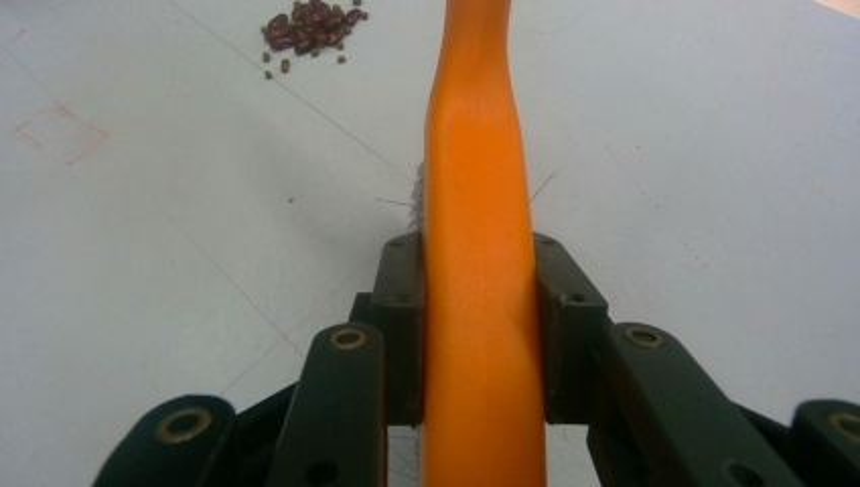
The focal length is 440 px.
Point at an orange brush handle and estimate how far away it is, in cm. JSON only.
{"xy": [481, 435], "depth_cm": 7.6}
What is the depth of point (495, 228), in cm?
9.1
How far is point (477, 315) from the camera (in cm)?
8.4
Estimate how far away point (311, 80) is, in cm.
25.1
